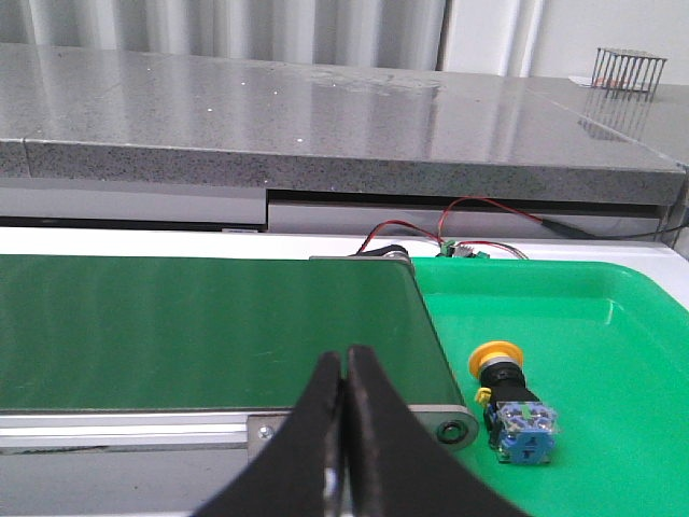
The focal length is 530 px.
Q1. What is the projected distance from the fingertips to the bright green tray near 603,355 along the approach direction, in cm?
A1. 26.9

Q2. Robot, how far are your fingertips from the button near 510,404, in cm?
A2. 24.0

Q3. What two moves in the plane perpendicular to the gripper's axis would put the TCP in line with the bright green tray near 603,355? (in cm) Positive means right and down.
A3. [20.2, 15.9]

